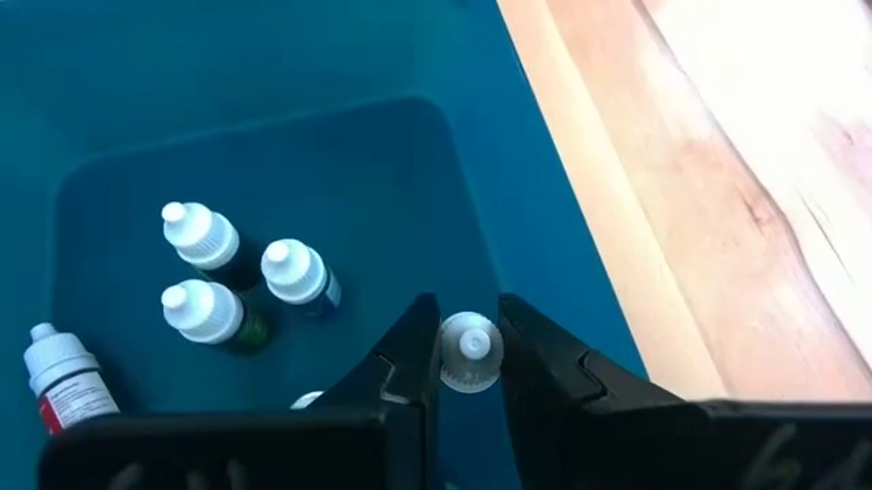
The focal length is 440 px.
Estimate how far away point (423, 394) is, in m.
0.062
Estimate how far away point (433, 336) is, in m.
0.081
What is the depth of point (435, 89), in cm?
19.4
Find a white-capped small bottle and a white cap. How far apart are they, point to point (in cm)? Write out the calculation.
White-capped small bottle: pixel (301, 279), depth ≈ 12.7 cm
White cap: pixel (470, 334), depth ≈ 10.0 cm
Gap in the image plane ≈ 4.7 cm
Depth gap = 12.7 − 10.0 = 2.7 cm
Straight-line distance = √(gap in the image plane² + depth gap²) = √(4.7² + 2.7²) = 5.4 cm
